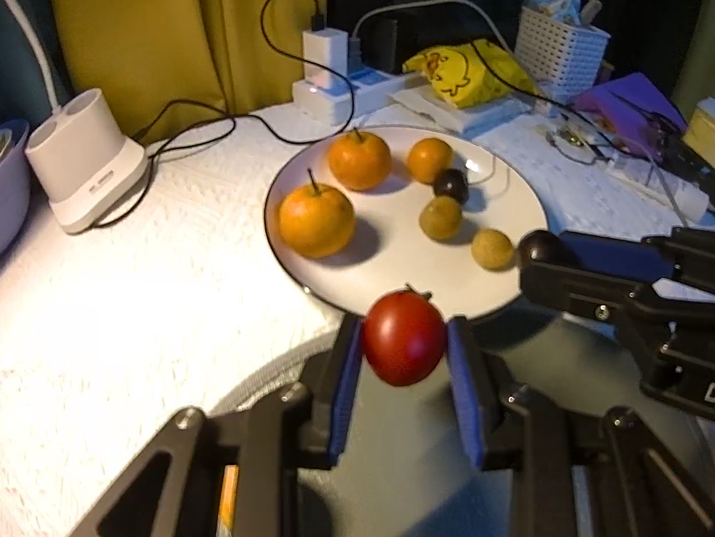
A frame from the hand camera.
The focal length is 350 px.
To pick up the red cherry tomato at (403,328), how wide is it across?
2.9cm.
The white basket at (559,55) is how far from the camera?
36.7cm.
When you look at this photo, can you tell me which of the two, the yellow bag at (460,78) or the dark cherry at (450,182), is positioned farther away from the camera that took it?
The yellow bag.
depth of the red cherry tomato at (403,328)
10.9cm.
